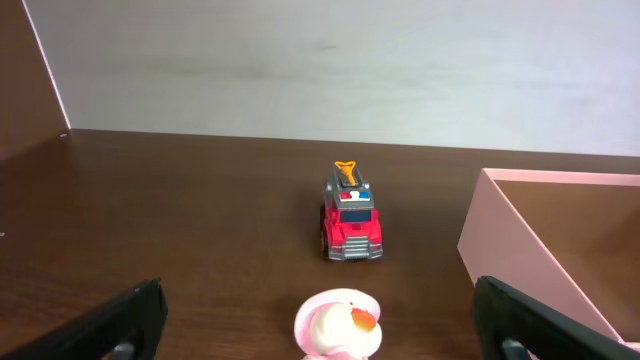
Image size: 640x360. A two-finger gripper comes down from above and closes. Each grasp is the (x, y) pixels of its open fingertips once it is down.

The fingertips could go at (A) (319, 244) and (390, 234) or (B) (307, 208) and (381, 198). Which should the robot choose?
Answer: B

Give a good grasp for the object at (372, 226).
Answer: [[313, 210], [379, 204]]

